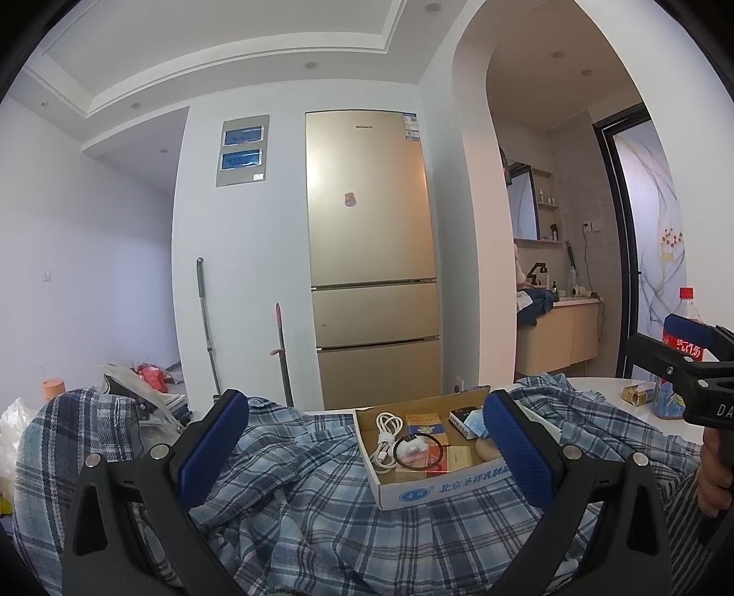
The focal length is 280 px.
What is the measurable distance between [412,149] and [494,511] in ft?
4.25

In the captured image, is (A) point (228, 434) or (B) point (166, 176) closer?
(A) point (228, 434)

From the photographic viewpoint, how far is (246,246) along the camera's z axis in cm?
152.0

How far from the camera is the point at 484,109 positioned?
1213 millimetres

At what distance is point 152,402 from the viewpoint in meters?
0.30

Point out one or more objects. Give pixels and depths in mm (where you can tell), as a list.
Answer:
- table [596, 382]: 457 mm
- plaid shirt [297, 514]

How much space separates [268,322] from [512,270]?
137.4 centimetres

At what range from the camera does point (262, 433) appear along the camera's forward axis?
13.95 inches

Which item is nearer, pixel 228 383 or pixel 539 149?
pixel 228 383

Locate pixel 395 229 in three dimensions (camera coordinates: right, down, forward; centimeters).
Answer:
(11.8, -32.7, 112.6)

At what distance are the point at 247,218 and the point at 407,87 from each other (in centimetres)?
148.4

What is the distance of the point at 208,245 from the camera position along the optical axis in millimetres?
1480

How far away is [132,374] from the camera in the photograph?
32.9 cm

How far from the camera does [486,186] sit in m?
1.25

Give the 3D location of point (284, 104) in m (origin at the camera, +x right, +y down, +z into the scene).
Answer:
(-0.556, -1.375, 1.469)

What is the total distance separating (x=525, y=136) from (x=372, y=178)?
1.65 meters

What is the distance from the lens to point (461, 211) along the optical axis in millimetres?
1373

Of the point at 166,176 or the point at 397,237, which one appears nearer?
the point at 397,237
